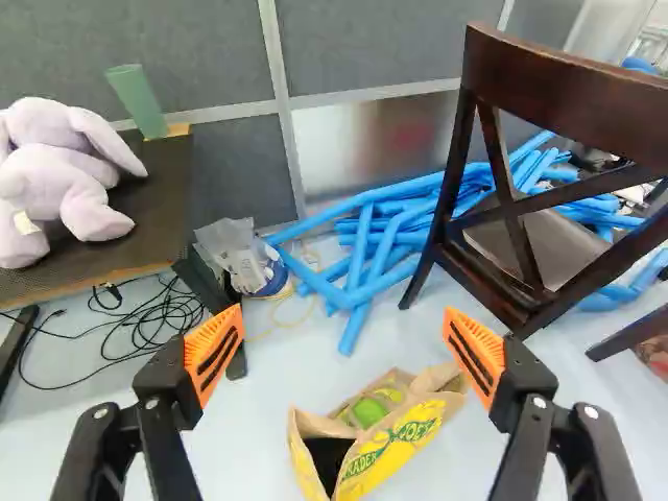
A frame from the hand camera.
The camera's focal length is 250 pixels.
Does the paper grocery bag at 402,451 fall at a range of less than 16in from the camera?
No.

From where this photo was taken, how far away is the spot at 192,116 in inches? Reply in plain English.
I'd estimate 30.7in.

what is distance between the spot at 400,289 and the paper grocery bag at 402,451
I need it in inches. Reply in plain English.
Approximately 24.7in.

